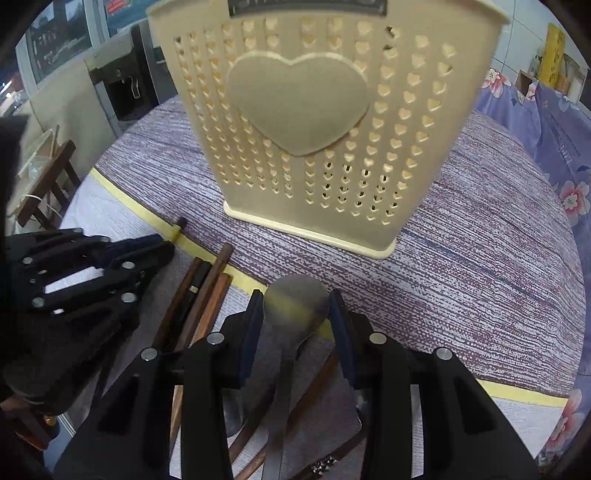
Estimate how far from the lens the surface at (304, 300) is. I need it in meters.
0.122
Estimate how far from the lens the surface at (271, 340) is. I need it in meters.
0.120
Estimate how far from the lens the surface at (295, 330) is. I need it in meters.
0.115
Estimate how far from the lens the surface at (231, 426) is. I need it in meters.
0.085
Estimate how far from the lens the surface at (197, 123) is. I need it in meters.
0.102
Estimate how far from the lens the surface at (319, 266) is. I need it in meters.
0.146
